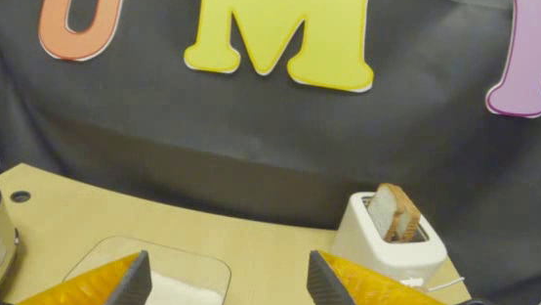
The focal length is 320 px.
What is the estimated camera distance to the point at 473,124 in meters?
0.488

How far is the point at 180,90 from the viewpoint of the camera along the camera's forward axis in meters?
0.610

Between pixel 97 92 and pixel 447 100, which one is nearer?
pixel 447 100

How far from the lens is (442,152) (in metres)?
0.527

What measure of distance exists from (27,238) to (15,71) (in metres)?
0.579

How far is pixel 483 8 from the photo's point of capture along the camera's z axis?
0.408 metres

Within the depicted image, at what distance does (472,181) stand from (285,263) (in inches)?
16.12

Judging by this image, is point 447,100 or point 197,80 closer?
point 447,100

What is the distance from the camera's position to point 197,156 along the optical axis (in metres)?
0.646

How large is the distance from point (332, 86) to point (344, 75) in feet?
0.095

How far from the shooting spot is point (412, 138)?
1.725 ft

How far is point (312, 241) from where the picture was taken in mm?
652

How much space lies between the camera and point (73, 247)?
50.1 cm

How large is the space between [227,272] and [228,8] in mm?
535

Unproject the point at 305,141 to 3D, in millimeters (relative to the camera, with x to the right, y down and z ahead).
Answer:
(63, -24, 578)

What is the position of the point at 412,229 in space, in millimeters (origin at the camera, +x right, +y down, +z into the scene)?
(217, 130, 440)

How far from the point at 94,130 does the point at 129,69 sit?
200mm

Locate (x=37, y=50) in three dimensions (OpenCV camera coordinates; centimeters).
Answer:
(-62.2, -31.6, 66.3)

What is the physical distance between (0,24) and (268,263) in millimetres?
1080

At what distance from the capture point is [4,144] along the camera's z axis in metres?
0.827

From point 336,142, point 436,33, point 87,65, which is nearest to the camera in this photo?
point 436,33

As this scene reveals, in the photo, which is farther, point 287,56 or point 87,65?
point 87,65

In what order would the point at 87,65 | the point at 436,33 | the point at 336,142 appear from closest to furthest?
the point at 436,33
the point at 336,142
the point at 87,65
